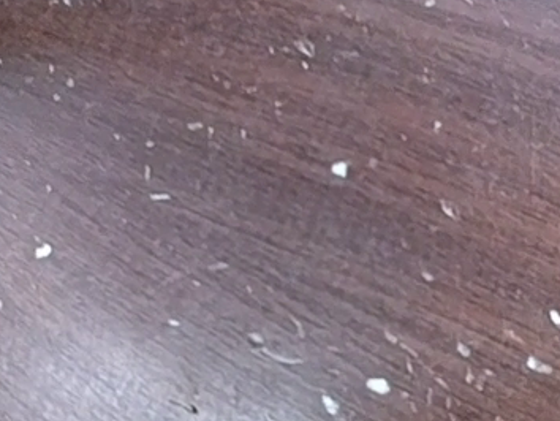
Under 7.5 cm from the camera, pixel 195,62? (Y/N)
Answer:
N
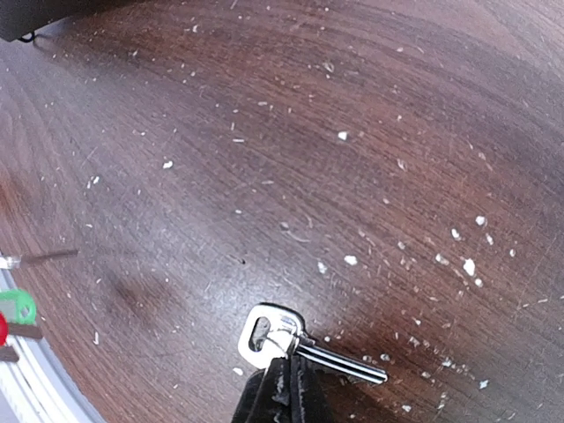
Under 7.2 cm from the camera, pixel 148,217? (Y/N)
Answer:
N
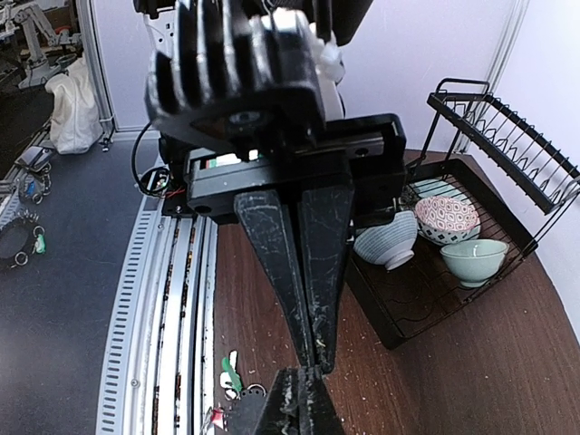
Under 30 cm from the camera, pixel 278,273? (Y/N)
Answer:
Y
